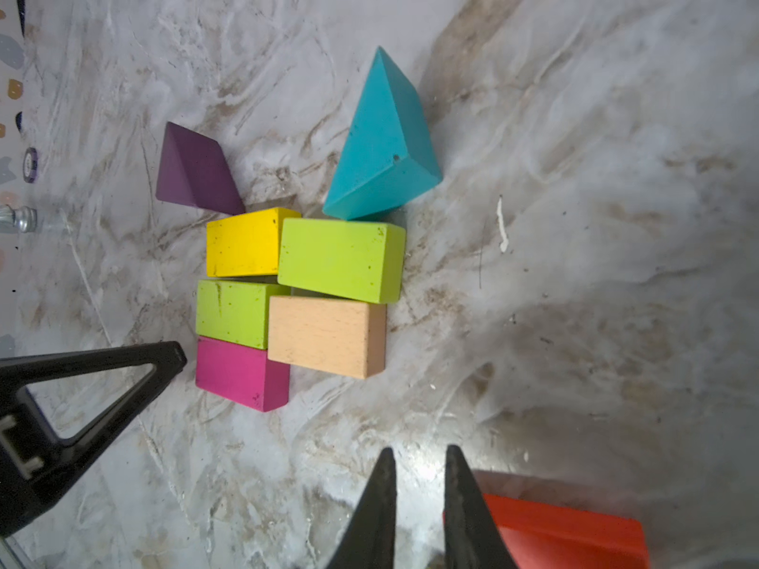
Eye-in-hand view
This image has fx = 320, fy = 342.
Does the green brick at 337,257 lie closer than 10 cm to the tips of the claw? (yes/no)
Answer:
Yes.
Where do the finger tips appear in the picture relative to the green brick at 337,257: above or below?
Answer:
Below.
